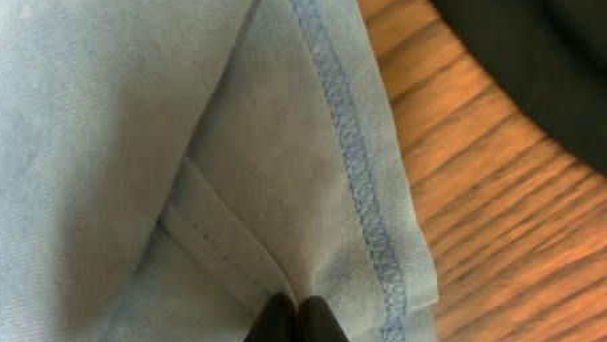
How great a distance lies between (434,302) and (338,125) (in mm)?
56

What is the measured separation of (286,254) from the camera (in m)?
0.105

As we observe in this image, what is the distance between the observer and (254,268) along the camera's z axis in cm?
10.5

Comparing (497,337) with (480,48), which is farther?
(497,337)

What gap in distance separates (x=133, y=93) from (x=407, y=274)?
7.9 centimetres

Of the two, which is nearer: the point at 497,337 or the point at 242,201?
the point at 242,201

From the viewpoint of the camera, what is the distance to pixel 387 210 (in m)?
0.107

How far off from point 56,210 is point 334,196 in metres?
0.064

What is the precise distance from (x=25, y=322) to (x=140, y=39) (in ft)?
0.234

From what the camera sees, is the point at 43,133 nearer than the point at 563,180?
Yes

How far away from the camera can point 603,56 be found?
0.320 ft

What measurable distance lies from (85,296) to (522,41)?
0.391ft

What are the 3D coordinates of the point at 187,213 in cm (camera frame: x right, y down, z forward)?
(-2.8, 1.0, 10.3)

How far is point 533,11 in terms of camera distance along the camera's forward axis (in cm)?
9.8

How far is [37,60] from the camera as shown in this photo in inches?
3.47

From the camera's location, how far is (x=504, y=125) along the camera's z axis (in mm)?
108

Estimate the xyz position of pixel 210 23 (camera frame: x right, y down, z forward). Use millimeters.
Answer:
(-20, -32, 92)

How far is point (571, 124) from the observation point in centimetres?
10.8

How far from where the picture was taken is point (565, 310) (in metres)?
0.125

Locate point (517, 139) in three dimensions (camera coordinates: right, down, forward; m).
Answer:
(0.054, -0.008, 0.110)
